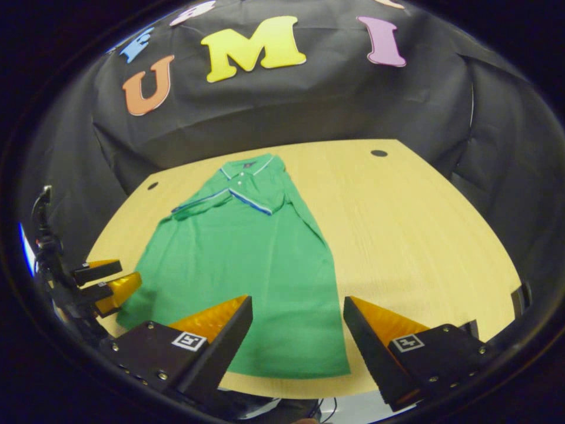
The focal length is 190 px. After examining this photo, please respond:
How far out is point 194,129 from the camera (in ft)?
2.06

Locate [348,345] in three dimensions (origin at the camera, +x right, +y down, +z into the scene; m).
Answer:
(0.075, 0.185, 0.163)

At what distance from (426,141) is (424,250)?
65.0 centimetres

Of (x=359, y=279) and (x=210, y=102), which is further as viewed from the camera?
(x=210, y=102)

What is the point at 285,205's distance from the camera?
390 mm

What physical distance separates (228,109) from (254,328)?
2.383 ft

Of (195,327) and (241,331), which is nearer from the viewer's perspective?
(195,327)

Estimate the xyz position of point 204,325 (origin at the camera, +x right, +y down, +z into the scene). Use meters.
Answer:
(-0.050, 0.078, 0.089)

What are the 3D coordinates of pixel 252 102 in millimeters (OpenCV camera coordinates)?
(-117, -439, 560)

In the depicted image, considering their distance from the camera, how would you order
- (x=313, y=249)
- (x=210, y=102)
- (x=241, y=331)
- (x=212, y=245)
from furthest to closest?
(x=210, y=102) > (x=212, y=245) > (x=313, y=249) > (x=241, y=331)

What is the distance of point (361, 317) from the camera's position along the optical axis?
0.326 feet

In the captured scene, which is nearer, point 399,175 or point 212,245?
point 212,245

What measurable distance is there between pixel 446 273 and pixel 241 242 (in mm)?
359

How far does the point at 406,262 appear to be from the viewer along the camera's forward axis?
0.23 metres

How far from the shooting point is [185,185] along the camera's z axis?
57.4 cm

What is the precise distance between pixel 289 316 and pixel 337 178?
0.36 m

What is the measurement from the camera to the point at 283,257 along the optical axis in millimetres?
292

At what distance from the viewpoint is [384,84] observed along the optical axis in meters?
0.45

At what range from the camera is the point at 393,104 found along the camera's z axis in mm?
499

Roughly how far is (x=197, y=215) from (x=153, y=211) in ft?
0.70

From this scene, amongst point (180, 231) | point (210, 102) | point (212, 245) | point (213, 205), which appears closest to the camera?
point (212, 245)

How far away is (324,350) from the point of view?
0.17 meters

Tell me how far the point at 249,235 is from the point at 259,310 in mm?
157
